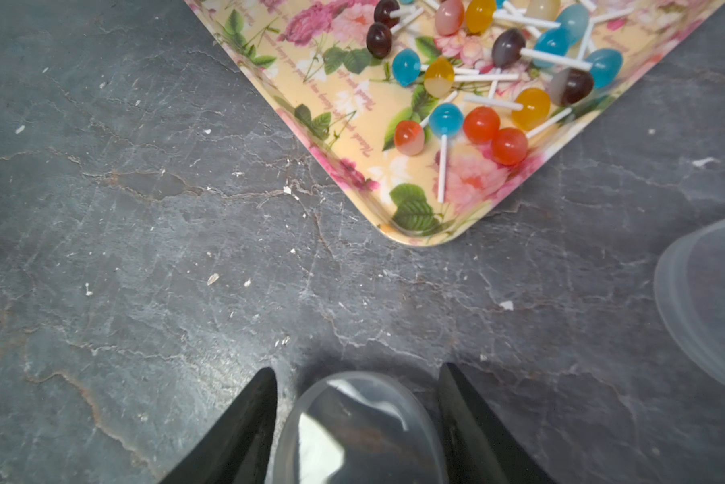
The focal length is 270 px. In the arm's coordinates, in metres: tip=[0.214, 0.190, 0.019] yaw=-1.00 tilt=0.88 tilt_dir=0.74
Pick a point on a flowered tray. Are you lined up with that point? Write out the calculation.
Flowered tray: pixel (294, 44)
Going straight down, the gripper lands at: (359, 387)
Offset right in the picture ≈ -0.039 m
Offset up in the picture ≈ 0.178 m
Picture right, in the arm's axes = (cos(yaw), sin(yaw)) = (cos(-1.00), sin(-1.00)) = (0.540, -0.841)
Picture up, in the arm's axes = (-sin(yaw), cos(yaw)) = (0.841, 0.540)
Move = offset right · picture right + offset up · picture up = -0.039 · (0.540, -0.841) + 0.178 · (0.841, 0.540) = (0.129, 0.129) m
New position = tip + move = (0.214, 0.190) + (0.129, 0.129) = (0.343, 0.319) m
Length of the move = √(0.129² + 0.129²) = 0.182 m
Lined up (within 0.02 m)? 0.182 ≥ 0.02, so no
